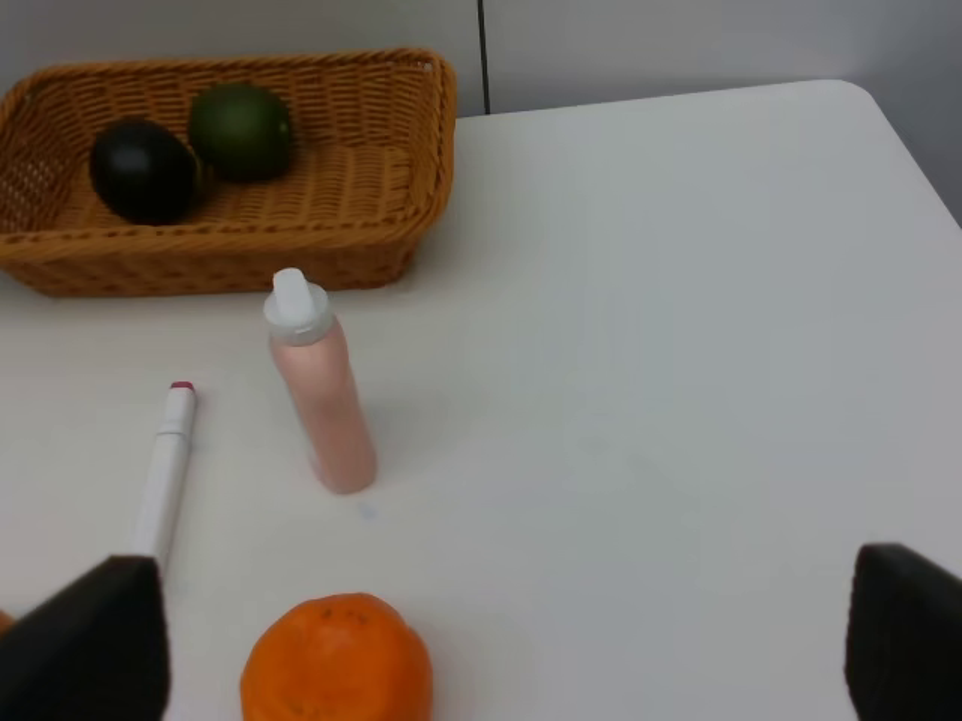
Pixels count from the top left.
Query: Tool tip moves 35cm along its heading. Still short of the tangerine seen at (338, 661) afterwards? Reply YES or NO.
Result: NO
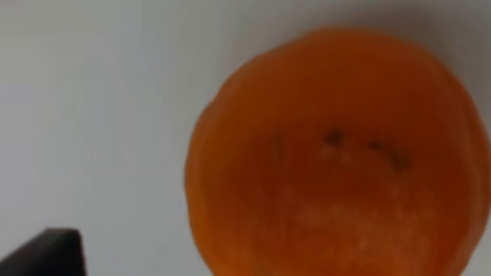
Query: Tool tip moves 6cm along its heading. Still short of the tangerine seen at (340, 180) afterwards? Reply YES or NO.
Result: NO
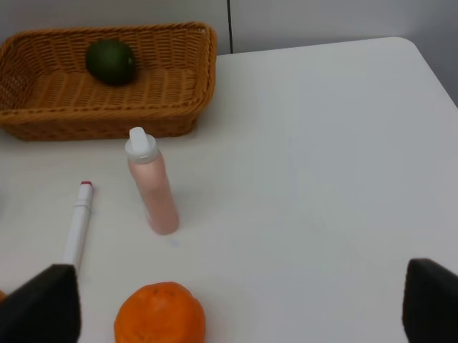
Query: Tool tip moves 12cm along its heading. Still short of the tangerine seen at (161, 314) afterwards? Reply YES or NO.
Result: YES
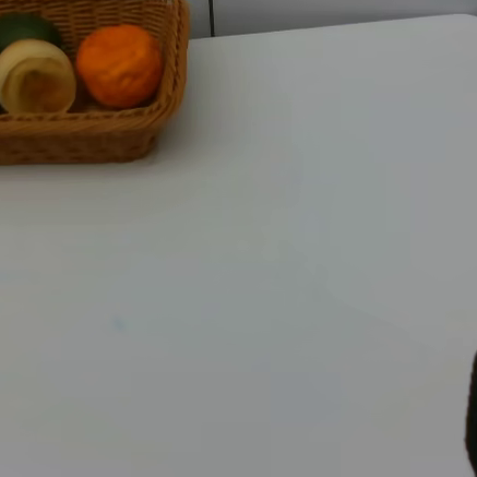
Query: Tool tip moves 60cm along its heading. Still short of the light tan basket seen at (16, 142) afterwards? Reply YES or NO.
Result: NO
